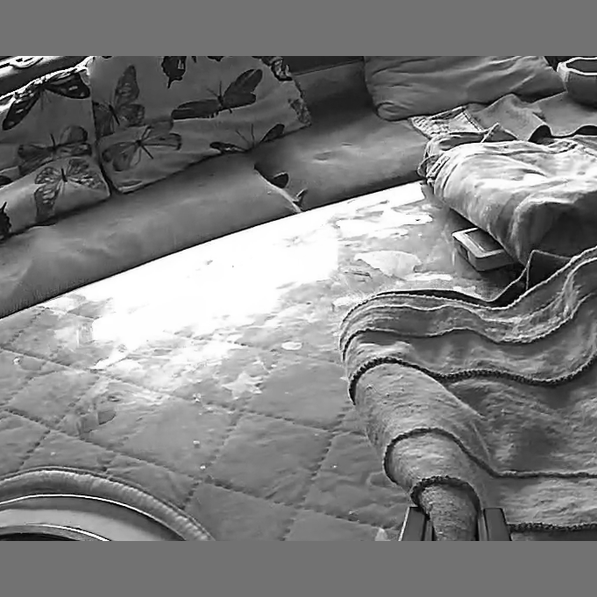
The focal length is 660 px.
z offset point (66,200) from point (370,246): 1067 mm
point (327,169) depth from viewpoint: 1521 mm
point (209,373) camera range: 391 mm
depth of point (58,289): 1255 mm
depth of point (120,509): 314 mm
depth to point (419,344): 219 mm
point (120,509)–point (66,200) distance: 1384 mm
